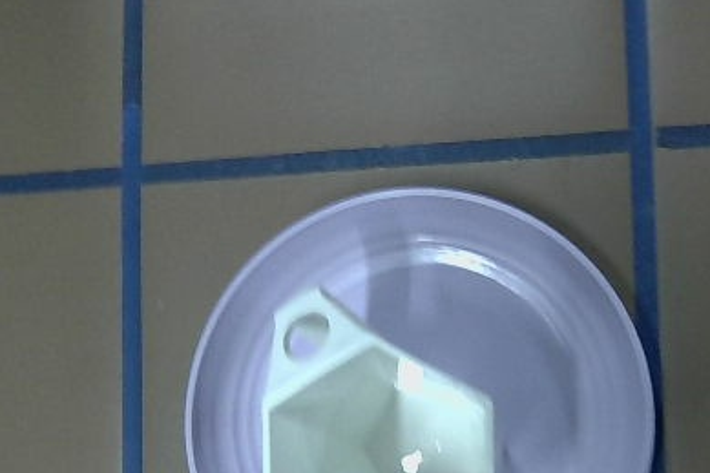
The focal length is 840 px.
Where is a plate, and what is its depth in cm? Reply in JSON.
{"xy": [466, 282], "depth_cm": 37.7}
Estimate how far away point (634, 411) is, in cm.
35.5
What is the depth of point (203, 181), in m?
0.403
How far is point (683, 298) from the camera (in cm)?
37.0
